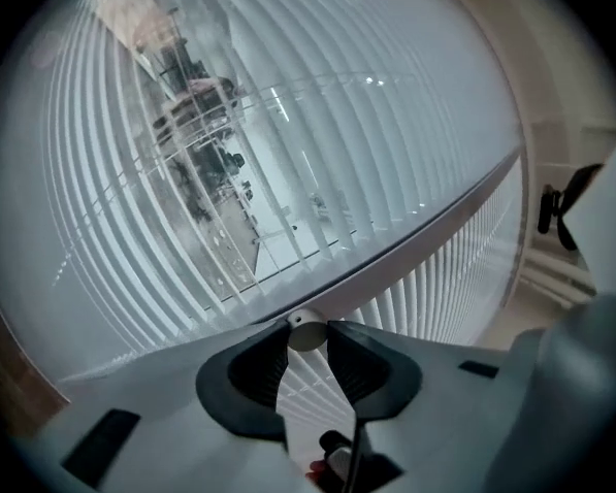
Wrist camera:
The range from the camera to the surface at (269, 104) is 3.9 in.
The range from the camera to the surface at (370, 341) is 2.6 in.
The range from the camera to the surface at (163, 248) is 4.0 in.
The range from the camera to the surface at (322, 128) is 4.4 in.
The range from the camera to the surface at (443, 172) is 6.0 in.
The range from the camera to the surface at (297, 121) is 4.2 in.
